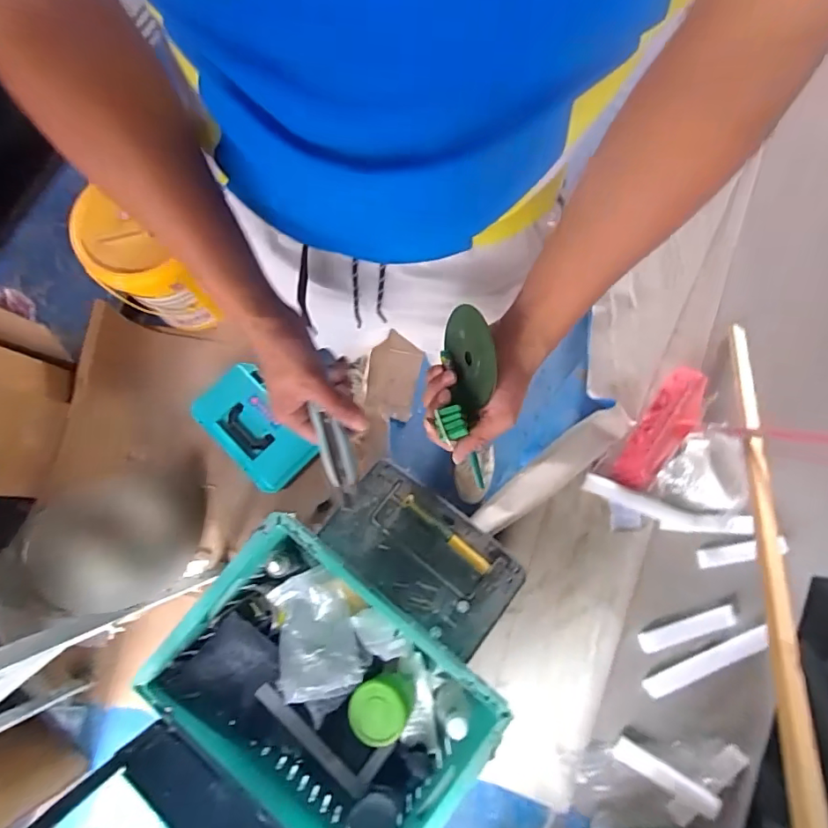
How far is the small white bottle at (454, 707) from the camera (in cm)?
98.1
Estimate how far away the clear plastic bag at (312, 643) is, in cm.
99.7
